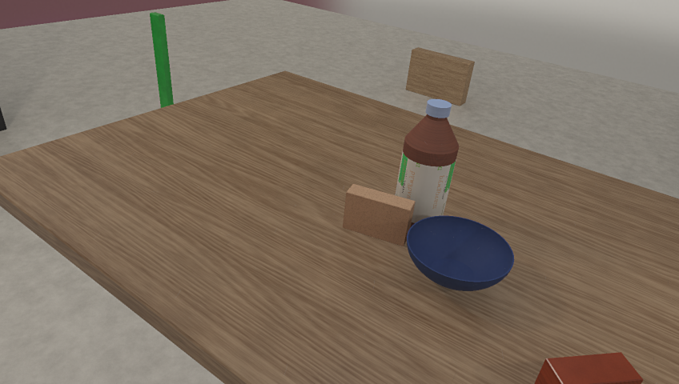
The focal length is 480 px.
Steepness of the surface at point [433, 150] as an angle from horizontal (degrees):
59 deg
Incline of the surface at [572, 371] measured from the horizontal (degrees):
0 deg
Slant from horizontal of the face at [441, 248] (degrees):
37 deg
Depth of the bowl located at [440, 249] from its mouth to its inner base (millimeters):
41 mm
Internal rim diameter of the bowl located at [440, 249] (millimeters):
121 mm
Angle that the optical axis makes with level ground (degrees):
31 deg
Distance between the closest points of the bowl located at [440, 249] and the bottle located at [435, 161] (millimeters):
24 mm
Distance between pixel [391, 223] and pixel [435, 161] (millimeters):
96 mm
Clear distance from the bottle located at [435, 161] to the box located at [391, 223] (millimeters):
13 mm
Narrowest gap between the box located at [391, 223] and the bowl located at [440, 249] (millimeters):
11 mm
